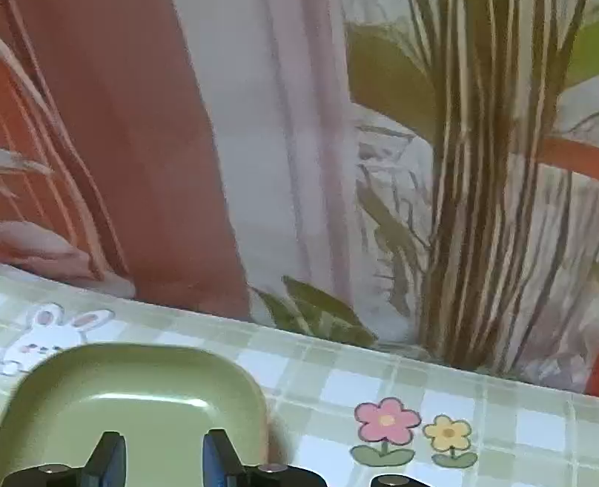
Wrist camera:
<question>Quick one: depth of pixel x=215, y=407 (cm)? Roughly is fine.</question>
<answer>Roughly 31 cm</answer>
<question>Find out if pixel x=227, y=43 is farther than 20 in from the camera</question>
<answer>No</answer>
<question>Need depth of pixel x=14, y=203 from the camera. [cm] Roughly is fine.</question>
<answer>Roughly 45 cm</answer>
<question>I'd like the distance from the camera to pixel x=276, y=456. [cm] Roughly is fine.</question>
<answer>Roughly 32 cm</answer>
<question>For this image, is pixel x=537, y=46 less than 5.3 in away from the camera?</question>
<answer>No</answer>
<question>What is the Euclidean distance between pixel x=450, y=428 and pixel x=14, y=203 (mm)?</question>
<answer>Roughly 402 mm</answer>
